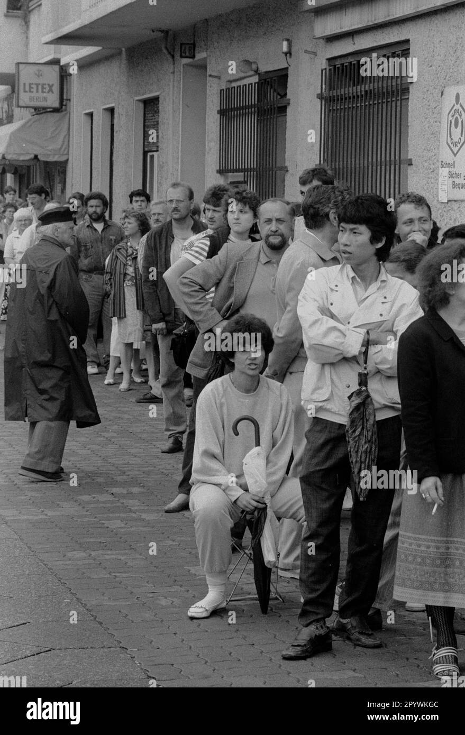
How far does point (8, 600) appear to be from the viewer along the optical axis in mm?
6277

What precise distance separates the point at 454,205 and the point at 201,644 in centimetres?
713

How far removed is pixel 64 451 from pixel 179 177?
30.7 ft

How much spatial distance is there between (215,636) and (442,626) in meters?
1.10

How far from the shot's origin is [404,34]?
41.9 ft

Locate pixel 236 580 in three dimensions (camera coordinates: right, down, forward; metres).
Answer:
(0.02, 1.17, 6.79)

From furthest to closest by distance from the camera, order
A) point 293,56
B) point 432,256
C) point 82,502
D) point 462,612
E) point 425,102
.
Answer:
point 293,56
point 425,102
point 82,502
point 462,612
point 432,256

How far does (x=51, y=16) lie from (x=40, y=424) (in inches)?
656

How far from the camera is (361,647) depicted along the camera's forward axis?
5.61 meters

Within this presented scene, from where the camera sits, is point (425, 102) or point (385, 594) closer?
point (385, 594)

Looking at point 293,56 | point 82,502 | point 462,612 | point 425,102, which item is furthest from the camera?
point 293,56

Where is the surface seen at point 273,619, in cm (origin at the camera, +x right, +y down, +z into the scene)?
(20, 124, 606)

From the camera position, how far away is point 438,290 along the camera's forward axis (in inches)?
205

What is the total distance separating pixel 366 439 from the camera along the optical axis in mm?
5383

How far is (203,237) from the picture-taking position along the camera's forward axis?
845cm

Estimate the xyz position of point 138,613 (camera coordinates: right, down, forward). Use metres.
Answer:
(-0.46, 1.21, 6.06)

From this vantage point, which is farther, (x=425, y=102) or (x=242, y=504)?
(x=425, y=102)

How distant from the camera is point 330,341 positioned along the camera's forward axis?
544 centimetres

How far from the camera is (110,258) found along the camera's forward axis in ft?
48.9

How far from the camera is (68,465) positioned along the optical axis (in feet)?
33.7

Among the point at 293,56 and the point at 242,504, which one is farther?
the point at 293,56

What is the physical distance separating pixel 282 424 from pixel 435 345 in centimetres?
139

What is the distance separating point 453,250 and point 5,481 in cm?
526
